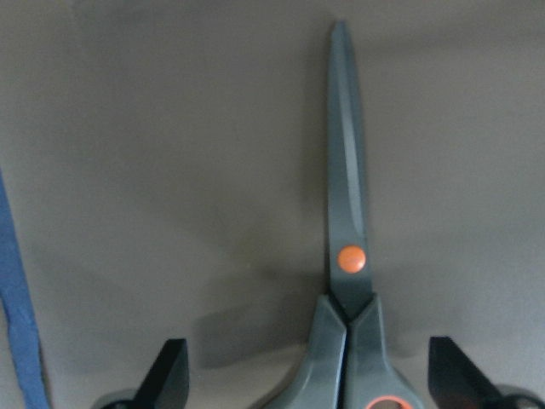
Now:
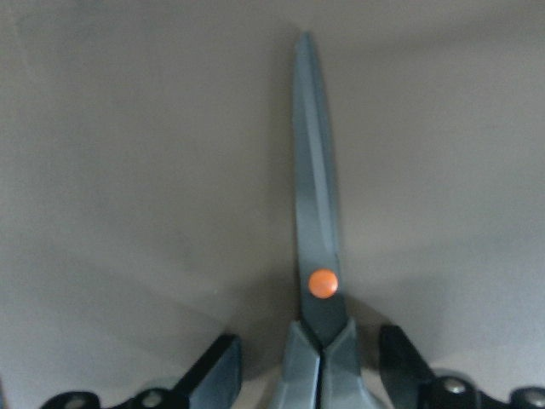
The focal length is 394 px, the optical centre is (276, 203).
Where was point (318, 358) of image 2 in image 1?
[344, 332]
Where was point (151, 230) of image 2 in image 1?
[190, 206]
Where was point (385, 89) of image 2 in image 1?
[413, 76]
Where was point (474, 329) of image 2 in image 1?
[492, 308]
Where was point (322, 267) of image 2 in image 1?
[351, 243]
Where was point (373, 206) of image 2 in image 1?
[399, 187]
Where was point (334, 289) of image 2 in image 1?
[361, 265]
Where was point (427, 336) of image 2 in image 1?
[448, 313]
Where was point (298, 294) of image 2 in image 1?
[327, 269]
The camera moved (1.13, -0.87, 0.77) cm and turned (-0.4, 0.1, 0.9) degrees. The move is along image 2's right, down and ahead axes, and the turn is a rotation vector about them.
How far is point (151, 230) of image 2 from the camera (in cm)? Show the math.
In image 1: (190, 206)
Lens distortion: small
Without the rotation = (190, 206) rotated by (0.4, -0.1, -0.9) degrees = (189, 205)
Shift in x = 189 - 151 = 38 px
Pixels from centre = 189 - 276 = -87 px
Depth = (focal length * move right - pixels from centre * move ahead) / shift = (394 * 1.13 - (-87) * 0.77) / 38 = (445.22 - (-66.99)) / 38 = 512.21 / 38 = 13.5 cm
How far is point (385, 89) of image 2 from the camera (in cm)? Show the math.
In image 1: (413, 76)
Lens distortion: small
Without the rotation = (413, 76) rotated by (0.4, -0.1, -0.9) degrees = (411, 71)
Shift in x = 411 - 385 = 26 px
Pixels from centre = 411 - 276 = 135 px
Depth = (focal length * move right - pixels from centre * move ahead) / shift = (394 * 1.13 - 135 * 0.77) / 26 = (445.22 - 103.95) / 26 = 341.27 / 26 = 13.1 cm
